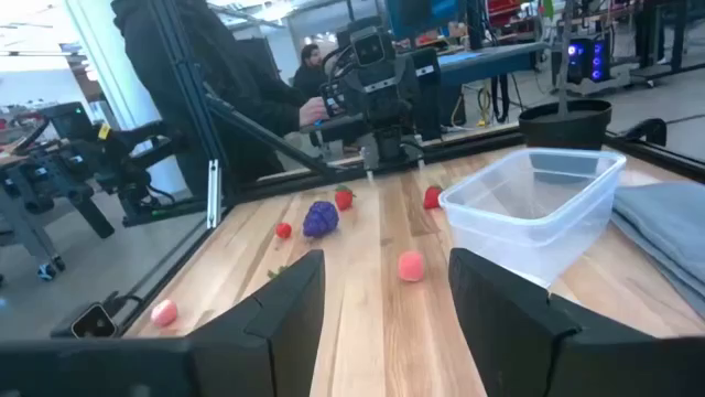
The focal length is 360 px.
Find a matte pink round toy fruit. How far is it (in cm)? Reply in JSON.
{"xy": [412, 258], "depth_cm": 39.5}
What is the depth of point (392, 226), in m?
0.527
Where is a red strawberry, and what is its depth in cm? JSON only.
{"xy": [344, 193], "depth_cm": 62.4}
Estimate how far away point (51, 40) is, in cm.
355.4
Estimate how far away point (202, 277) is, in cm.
52.1
